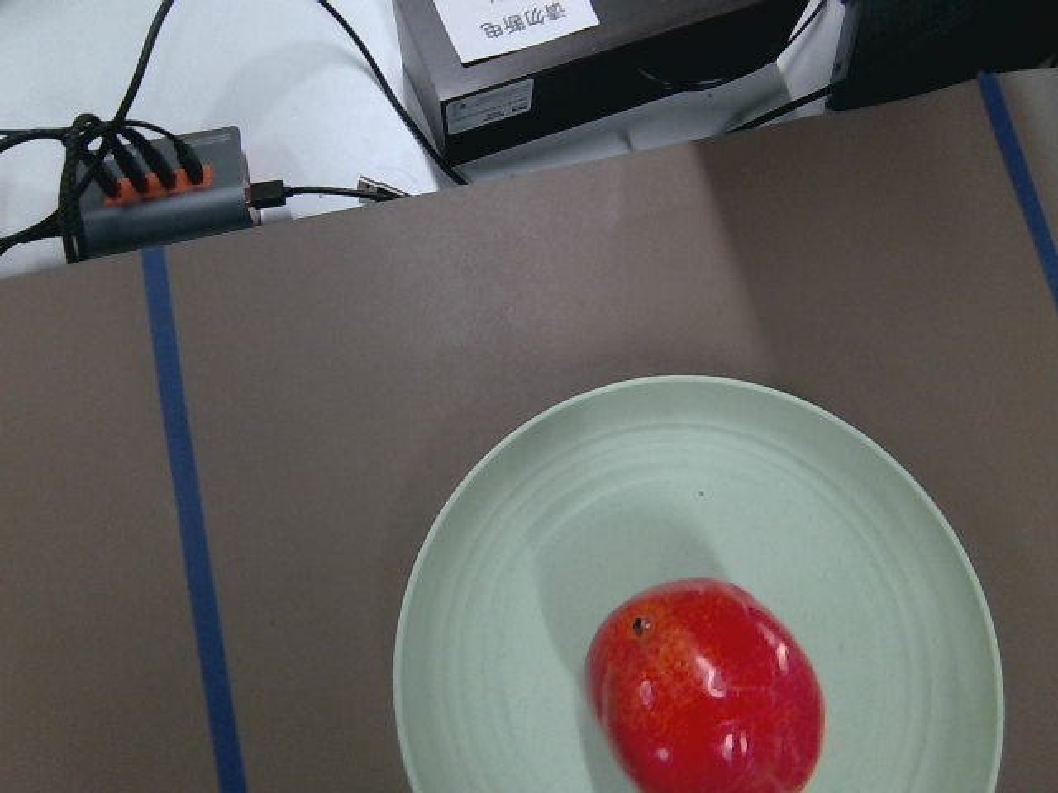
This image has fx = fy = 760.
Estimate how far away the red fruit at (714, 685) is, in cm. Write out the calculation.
Real size ≈ 7.5 cm
Opposite edges: (587, 685), (817, 685)
Size in the image = 817 − 587 = 230 px
Distance from the camera = focal length × real size ÷ size in the image = 760 × 7.5 ÷ 230 = 24.8 cm
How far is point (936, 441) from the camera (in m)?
0.338
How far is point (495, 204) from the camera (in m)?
0.351
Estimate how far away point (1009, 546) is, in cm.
33.0
